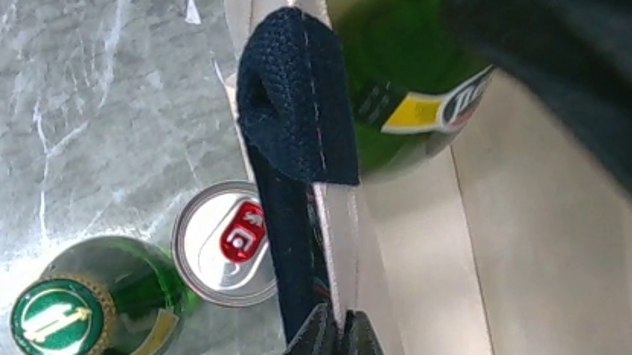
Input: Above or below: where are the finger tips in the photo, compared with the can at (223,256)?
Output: below
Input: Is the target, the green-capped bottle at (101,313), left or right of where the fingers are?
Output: left
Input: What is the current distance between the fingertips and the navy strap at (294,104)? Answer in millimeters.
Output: 55 millimeters
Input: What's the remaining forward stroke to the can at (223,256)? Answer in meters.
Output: 0.069 meters
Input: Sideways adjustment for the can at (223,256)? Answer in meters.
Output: left by 0.053 meters
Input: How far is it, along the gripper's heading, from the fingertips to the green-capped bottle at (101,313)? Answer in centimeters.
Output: 1.8 centimeters
